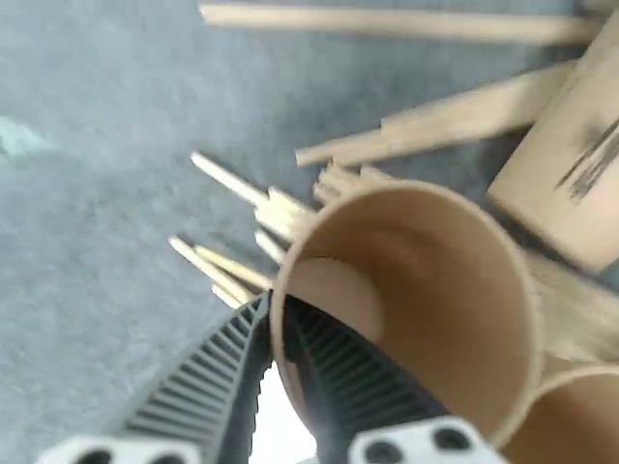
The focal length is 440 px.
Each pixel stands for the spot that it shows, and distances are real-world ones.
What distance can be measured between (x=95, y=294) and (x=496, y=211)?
203mm

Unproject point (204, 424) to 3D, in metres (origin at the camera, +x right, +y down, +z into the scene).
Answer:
(-0.019, 0.036, 0.082)

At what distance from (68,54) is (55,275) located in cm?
10.9

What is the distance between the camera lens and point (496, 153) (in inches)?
8.06

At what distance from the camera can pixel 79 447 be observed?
0.235 ft

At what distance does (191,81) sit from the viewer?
208 mm

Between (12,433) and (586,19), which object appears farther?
(12,433)

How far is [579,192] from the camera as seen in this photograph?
0.15m

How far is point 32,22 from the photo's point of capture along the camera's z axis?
209 millimetres

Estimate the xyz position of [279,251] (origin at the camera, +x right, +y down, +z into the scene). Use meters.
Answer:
(-0.014, 0.009, 0.215)

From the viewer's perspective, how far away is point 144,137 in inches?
8.39

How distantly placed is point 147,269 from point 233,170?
6.7 centimetres

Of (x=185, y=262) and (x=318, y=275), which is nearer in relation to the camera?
(x=318, y=275)

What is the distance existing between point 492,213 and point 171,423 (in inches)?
6.90

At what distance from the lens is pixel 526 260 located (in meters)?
0.21

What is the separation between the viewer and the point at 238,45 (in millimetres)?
205

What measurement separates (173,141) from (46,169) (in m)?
0.07

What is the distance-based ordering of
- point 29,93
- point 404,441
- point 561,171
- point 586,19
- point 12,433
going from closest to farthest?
1. point 404,441
2. point 561,171
3. point 586,19
4. point 29,93
5. point 12,433

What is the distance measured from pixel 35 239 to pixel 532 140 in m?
0.23

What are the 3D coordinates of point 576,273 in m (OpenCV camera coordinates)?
(0.129, 0.019, 0.211)

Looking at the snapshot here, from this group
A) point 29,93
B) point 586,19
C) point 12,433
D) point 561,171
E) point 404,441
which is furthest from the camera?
point 12,433

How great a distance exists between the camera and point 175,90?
20.9cm

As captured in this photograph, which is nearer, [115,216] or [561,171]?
[561,171]
